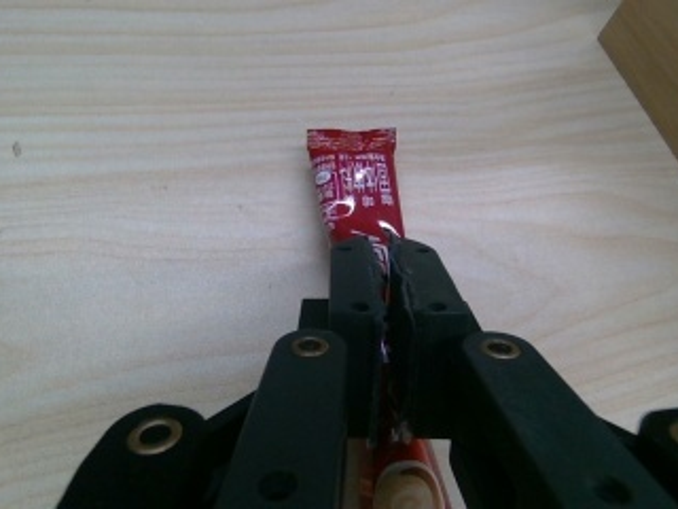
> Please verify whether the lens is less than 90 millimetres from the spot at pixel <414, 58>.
No
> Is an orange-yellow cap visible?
No
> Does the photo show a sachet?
Yes
